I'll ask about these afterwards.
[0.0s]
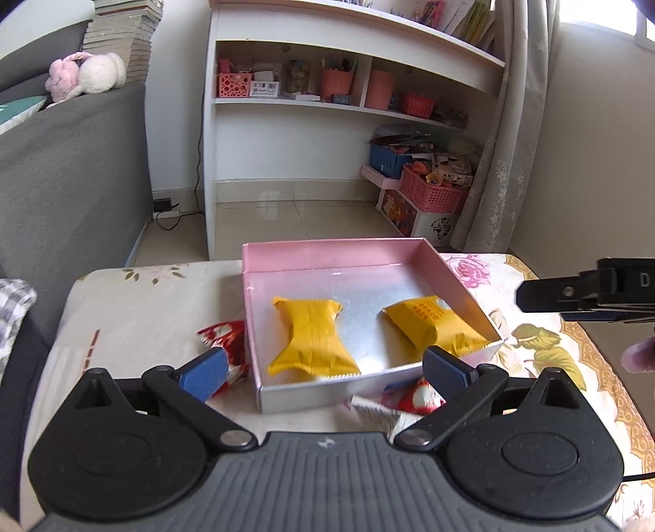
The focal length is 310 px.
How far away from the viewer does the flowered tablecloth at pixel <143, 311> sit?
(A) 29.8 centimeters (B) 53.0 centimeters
(A)
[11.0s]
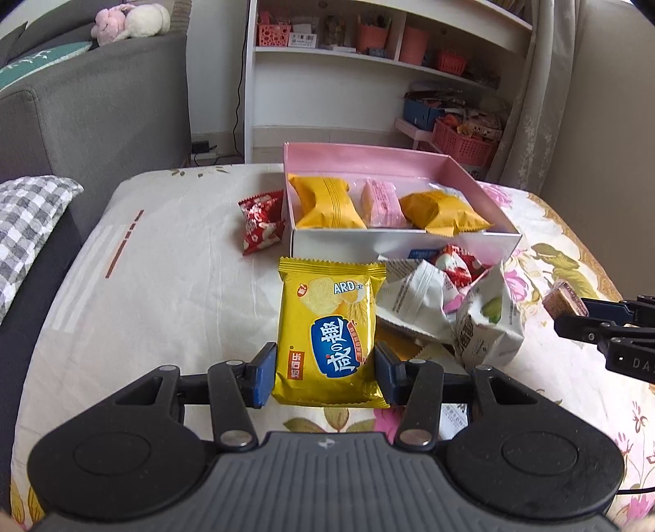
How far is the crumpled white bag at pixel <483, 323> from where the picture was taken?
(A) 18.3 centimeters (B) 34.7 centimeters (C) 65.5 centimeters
(A)
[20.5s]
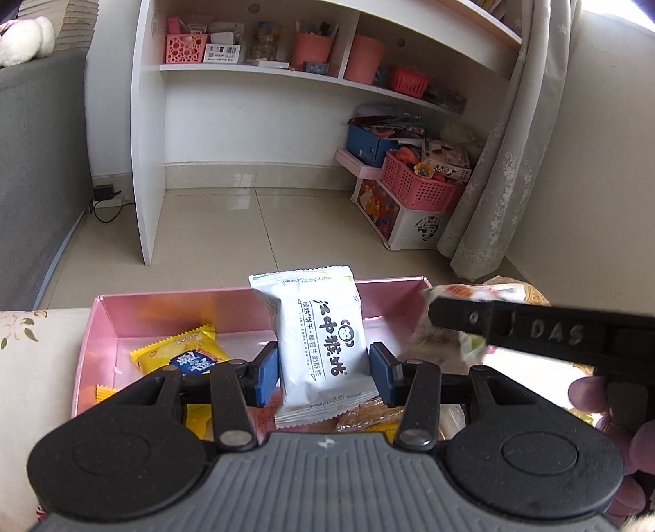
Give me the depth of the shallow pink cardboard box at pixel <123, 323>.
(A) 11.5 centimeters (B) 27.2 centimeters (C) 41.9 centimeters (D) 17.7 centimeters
(D)
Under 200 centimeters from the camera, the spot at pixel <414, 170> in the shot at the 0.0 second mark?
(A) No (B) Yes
(B)
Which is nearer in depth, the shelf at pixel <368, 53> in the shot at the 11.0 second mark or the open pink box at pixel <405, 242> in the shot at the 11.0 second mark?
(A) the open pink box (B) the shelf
(A)
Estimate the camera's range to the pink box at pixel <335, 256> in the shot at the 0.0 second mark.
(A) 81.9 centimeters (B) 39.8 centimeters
(B)
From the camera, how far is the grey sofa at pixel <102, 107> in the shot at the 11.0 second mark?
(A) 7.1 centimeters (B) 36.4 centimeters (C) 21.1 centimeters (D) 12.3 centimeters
(B)
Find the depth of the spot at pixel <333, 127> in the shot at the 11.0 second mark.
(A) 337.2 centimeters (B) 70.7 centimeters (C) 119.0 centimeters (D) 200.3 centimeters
(C)
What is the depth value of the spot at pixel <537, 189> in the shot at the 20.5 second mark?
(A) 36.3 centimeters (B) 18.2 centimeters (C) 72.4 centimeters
(C)
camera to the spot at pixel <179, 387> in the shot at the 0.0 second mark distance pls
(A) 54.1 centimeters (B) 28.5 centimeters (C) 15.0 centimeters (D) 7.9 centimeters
(D)
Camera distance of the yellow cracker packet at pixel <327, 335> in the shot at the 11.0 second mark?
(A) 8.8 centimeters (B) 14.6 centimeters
(B)
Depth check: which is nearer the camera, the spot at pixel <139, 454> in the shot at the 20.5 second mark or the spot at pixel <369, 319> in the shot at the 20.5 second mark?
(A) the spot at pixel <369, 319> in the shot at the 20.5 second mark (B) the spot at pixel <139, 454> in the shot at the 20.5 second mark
(B)
